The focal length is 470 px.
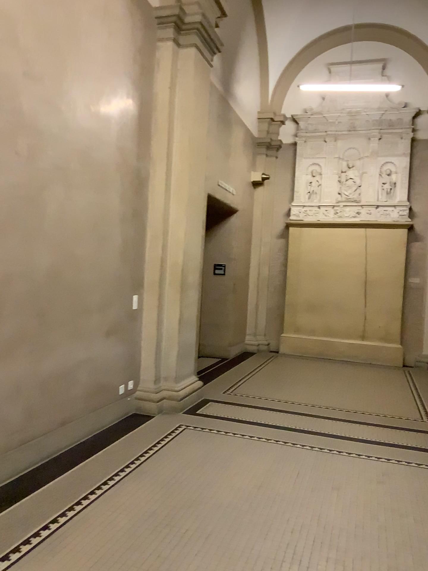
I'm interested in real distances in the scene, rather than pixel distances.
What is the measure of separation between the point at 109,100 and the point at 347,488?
12.3 feet

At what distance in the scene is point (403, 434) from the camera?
4.57 meters

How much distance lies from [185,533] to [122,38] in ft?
13.7

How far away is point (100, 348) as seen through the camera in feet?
14.4

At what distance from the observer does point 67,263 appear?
3781 mm

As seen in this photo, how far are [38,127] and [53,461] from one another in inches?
96.8

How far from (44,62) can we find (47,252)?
4.39ft

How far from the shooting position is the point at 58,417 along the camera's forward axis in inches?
148

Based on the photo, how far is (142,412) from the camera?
16.0 feet

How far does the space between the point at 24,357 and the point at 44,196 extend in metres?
1.16

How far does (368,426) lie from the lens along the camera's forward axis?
15.5 ft

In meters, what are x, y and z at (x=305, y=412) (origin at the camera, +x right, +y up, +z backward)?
(0.95, -1.35, -4.99)

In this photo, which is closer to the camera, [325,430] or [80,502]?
[80,502]

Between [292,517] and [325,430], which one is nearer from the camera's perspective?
[292,517]

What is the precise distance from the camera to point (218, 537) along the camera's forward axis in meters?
2.69

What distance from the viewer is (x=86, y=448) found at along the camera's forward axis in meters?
3.90

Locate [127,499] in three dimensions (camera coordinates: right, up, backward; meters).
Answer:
(-0.57, -1.39, -3.06)

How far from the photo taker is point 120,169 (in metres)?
4.55

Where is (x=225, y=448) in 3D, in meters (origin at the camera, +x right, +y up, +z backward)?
(0.09, -1.40, -4.05)

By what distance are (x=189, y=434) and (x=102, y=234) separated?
199 centimetres
